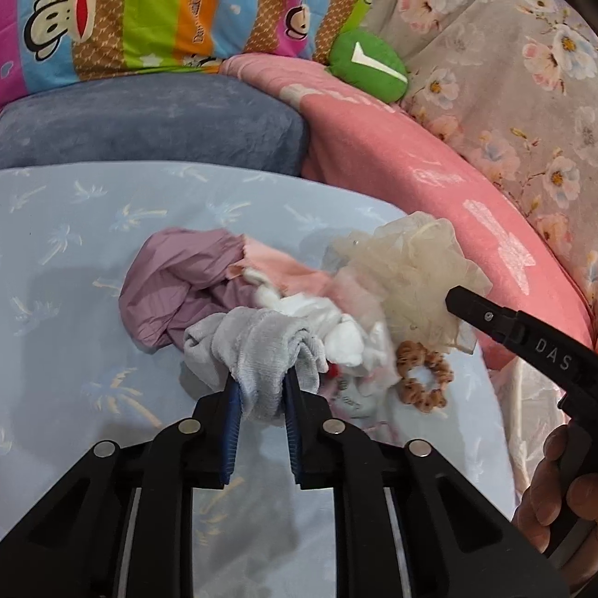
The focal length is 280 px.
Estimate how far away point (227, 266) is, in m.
0.186
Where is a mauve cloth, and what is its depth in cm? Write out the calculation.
Pixel: (177, 283)
Endpoints: (122, 286), (254, 290)
Span in the image = sqrt((254 - 122)^2 + (290 - 286)^2) = 132 px
Actual span ≈ 8.6 cm
Depth = focal length * actual span / span in the image = 280 * 8.6 / 132 = 18.2 cm
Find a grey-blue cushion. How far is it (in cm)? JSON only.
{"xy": [190, 117], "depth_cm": 43.7}
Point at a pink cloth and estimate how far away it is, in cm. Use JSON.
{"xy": [366, 146], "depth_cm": 47.4}
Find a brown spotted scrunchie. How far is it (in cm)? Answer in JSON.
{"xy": [412, 353], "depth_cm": 22.7}
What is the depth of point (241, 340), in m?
0.115
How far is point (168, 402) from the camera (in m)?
0.167
